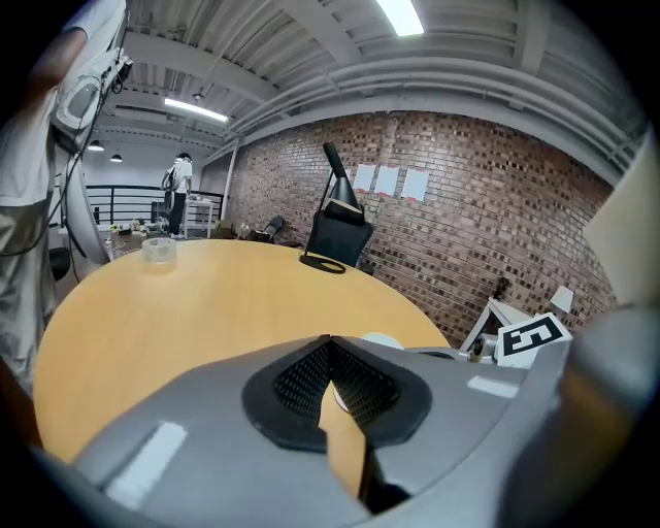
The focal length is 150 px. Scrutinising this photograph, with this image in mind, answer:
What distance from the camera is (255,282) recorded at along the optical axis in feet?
1.337

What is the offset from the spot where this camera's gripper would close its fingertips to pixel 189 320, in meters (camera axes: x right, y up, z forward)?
(-0.255, -0.050, 0.100)

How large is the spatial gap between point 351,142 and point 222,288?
207.8 cm

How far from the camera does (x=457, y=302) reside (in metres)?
1.163

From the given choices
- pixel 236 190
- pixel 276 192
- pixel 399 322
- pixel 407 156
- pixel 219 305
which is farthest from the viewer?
pixel 236 190

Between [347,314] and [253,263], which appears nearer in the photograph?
[347,314]

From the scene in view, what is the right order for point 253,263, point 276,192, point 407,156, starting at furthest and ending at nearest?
point 276,192 > point 407,156 > point 253,263

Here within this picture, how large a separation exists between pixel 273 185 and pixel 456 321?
3203 millimetres

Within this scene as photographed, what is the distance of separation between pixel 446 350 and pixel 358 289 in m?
0.394

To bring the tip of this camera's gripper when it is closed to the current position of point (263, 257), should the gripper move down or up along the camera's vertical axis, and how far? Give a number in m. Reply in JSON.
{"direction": "up", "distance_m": 0.072}

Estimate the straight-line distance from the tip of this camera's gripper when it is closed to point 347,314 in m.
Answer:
0.282

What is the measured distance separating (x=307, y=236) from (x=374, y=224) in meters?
0.948

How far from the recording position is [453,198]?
1121 millimetres

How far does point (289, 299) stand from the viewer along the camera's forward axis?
1.226 feet

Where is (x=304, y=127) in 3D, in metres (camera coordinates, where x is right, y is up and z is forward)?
(-0.402, 2.190, 2.050)

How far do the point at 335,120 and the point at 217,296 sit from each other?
2.525 meters

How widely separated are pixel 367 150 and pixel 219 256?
1.833 meters

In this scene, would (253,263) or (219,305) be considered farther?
(253,263)

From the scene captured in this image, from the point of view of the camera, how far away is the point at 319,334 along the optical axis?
284mm

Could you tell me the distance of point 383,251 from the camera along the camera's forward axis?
154.1 cm

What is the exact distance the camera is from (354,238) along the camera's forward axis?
1277 mm

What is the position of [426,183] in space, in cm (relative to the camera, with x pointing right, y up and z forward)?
(90.9, 74.1, 123.3)

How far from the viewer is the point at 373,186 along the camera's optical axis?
5.041 feet

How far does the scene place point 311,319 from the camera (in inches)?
12.77

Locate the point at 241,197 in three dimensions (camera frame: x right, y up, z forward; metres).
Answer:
(-2.045, 1.506, 3.206)

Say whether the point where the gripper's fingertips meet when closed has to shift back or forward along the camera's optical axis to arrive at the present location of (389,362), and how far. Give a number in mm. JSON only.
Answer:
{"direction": "back", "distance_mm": 39}

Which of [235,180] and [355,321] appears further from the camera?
[235,180]
